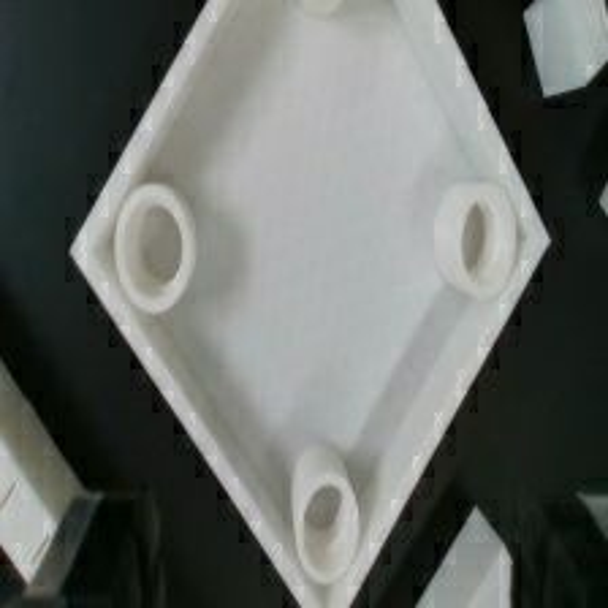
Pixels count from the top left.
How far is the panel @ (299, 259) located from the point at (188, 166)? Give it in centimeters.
About 6.2 centimetres, straight-line.
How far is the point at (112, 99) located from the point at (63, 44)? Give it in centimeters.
About 2.5 centimetres, straight-line.
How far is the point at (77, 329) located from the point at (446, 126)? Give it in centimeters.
About 20.1 centimetres, straight-line.
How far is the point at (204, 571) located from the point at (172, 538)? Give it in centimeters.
About 2.0 centimetres, straight-line.
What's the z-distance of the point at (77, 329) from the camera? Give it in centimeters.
21.6 centimetres, roughly.
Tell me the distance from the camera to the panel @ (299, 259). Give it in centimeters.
It's roughly 22.8 centimetres from the lens.
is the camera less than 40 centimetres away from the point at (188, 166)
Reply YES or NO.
YES
